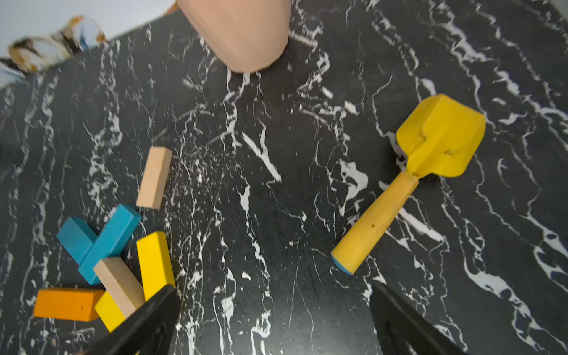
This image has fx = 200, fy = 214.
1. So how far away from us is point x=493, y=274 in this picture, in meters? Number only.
0.174
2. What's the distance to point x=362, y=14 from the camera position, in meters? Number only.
0.266
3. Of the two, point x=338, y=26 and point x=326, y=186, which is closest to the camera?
point x=326, y=186
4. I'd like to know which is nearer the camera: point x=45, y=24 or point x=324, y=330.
point x=324, y=330
